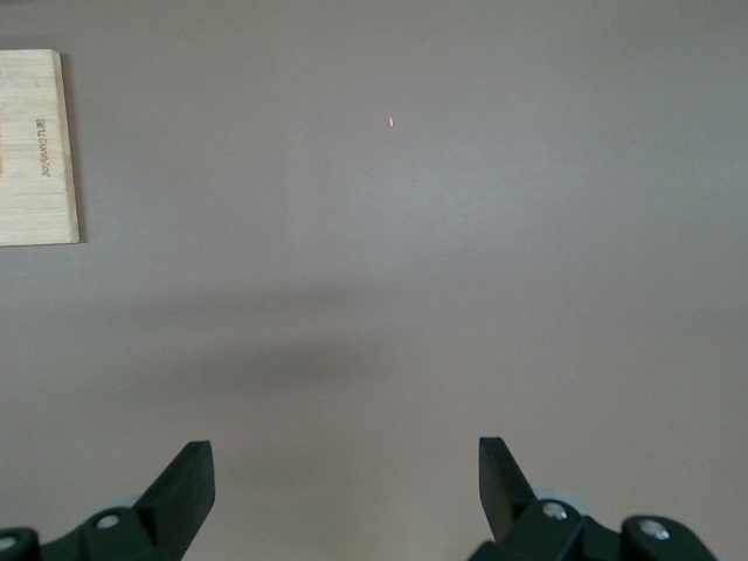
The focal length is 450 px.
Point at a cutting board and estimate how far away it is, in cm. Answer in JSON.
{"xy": [37, 192], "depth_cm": 56.5}
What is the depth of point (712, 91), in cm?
57.3
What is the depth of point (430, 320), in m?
0.60
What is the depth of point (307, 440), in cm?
62.2
